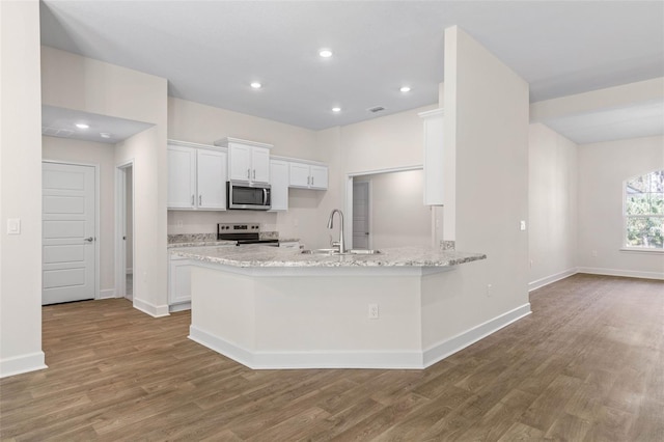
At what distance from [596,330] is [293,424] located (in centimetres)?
365

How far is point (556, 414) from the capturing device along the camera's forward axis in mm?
2375

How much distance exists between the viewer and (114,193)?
5.90 metres

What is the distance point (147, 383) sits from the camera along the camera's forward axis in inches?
110

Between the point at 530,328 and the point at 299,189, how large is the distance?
175 inches

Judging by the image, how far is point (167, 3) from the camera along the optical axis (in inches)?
123

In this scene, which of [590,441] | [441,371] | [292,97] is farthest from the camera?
[292,97]

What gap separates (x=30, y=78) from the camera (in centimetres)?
306

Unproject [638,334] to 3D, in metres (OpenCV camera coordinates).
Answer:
(3.19, 1.18, 4.02)

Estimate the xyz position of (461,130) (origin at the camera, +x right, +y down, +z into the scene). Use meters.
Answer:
(1.22, -0.86, 3.66)

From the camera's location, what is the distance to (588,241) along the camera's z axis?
28.2ft

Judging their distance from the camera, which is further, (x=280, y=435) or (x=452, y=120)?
(x=452, y=120)

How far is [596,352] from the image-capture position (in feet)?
11.5

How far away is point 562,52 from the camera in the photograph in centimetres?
401

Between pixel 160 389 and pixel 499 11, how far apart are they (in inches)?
156

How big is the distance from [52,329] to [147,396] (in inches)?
94.7

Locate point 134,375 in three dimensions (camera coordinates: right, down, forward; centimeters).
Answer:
(-151, 118, 295)

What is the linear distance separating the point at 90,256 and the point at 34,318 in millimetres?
2905

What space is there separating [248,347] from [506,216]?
3239 millimetres

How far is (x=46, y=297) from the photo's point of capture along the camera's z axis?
5352mm

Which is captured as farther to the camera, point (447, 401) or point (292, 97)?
point (292, 97)

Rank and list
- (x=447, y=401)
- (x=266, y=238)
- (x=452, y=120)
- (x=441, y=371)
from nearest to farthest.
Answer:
(x=447, y=401), (x=441, y=371), (x=452, y=120), (x=266, y=238)

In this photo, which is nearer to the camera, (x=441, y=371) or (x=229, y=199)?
(x=441, y=371)
